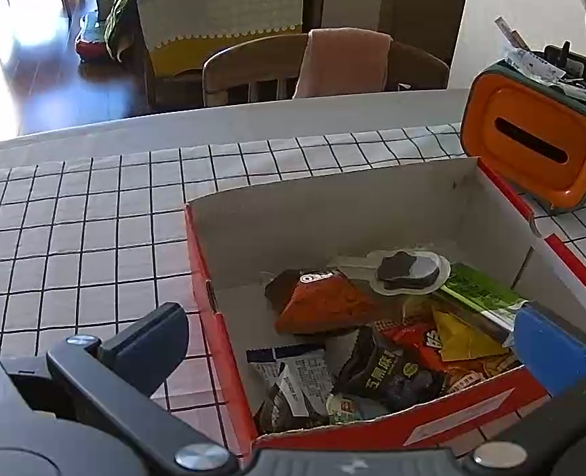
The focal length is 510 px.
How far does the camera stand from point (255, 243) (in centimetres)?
44.7

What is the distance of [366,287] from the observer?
44.8 cm

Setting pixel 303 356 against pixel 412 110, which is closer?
pixel 303 356

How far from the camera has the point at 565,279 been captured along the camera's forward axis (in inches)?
14.58

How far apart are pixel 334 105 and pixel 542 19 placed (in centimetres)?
63.3

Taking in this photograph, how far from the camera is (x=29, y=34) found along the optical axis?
2.964m

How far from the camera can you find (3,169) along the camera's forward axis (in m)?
0.589

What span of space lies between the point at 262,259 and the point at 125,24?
180.0 cm

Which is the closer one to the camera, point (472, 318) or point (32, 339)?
point (472, 318)

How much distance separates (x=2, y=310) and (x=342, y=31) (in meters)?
0.720

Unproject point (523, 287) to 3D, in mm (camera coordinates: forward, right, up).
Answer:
(429, 208, -49)

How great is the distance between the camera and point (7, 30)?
3031mm

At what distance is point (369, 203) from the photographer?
460 mm

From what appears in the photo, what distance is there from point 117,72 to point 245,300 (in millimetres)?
2445

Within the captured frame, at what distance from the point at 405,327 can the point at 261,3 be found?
182.9cm

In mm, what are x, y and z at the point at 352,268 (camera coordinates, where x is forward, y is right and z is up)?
(462, 54, -28)

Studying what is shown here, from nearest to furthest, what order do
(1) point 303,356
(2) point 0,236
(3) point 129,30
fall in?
(1) point 303,356
(2) point 0,236
(3) point 129,30

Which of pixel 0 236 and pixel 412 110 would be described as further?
pixel 412 110

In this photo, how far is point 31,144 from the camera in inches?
24.96

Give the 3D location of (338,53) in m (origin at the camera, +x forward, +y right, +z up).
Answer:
(0.872, 0.079, 0.331)

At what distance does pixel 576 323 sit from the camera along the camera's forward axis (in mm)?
361

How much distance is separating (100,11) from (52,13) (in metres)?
0.999

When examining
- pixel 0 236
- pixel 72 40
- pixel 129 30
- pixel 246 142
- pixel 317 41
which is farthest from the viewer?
pixel 72 40
